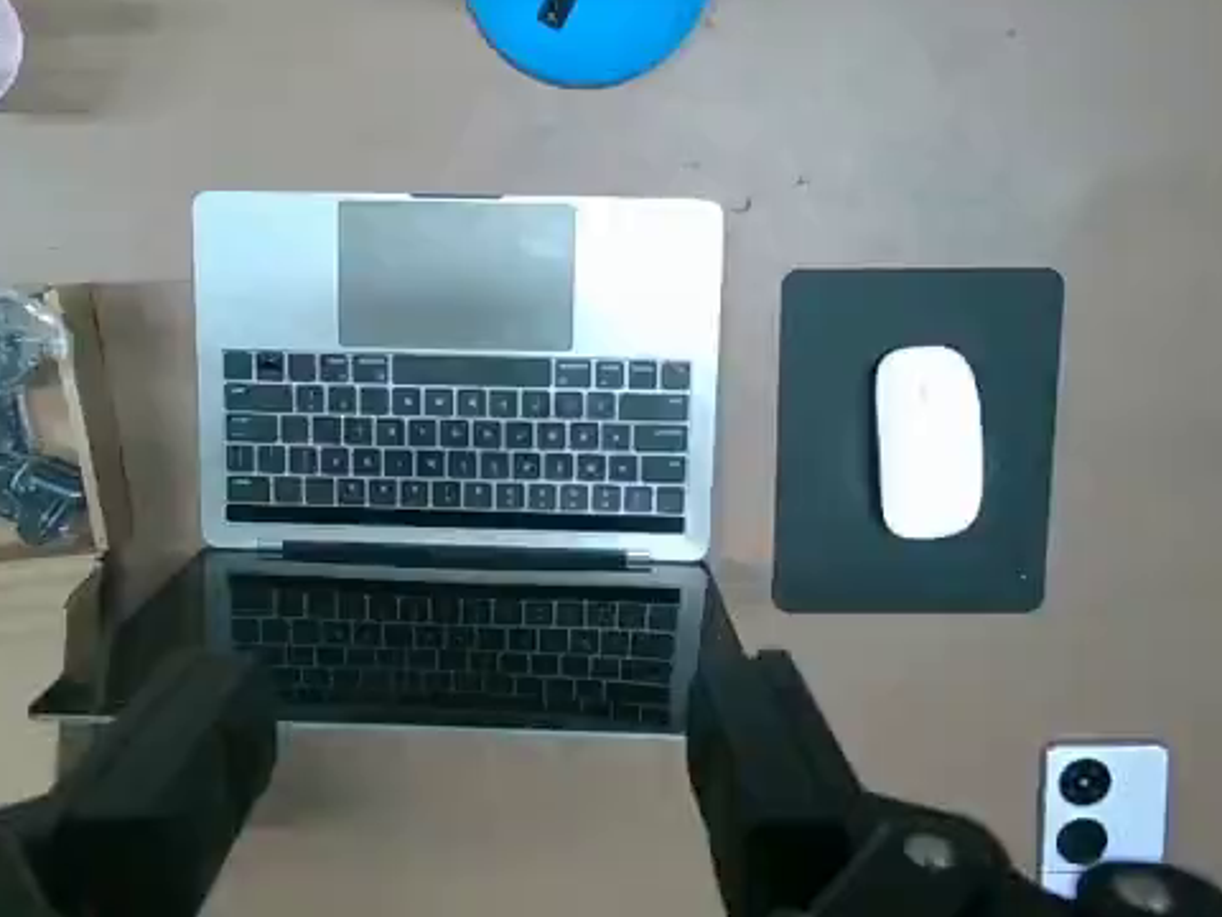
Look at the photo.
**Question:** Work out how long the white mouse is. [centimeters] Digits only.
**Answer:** 11.3

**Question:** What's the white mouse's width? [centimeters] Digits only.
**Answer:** 5.6

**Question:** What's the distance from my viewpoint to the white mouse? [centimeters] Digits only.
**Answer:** 55.5

